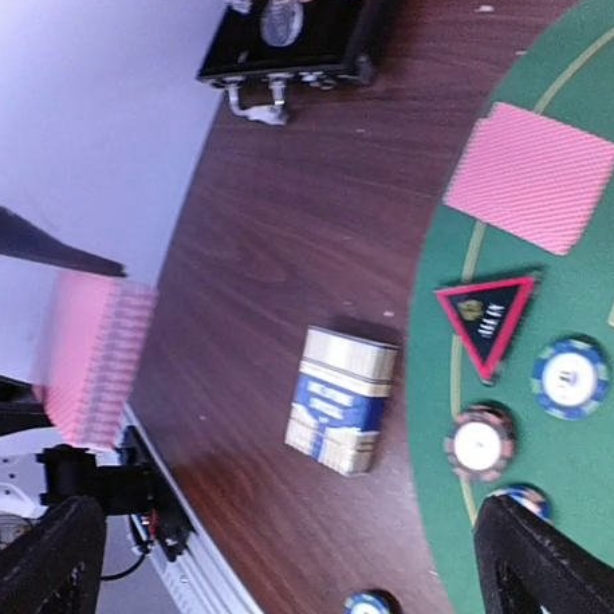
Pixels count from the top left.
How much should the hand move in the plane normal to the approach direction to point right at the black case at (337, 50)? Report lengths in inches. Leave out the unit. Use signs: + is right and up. [1.7, 5.2]
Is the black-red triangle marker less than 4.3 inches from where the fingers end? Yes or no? No.
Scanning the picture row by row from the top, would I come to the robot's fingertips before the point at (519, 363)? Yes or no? No.
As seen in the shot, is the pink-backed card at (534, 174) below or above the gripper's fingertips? Above.
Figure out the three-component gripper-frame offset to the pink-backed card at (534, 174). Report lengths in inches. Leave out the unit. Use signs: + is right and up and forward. [5.6, 2.2, 6.9]
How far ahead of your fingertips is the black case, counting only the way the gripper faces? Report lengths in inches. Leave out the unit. 12.9
